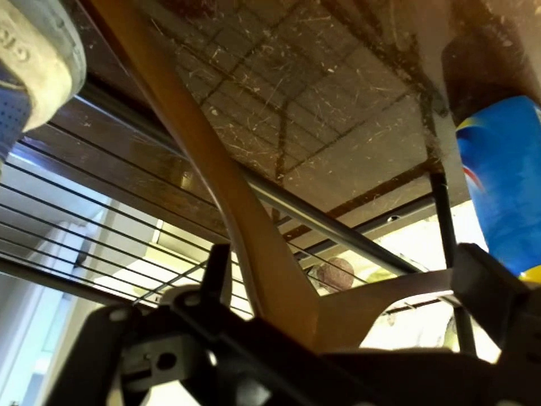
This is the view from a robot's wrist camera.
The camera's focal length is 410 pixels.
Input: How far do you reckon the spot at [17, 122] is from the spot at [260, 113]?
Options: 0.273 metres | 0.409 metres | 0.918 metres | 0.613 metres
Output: 0.273 metres
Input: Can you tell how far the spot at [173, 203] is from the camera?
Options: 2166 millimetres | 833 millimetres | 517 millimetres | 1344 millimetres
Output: 517 millimetres
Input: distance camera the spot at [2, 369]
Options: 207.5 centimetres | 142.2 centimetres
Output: 207.5 centimetres
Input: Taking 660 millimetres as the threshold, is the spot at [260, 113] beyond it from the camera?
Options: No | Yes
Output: No
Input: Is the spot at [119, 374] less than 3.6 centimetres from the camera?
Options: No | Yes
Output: No
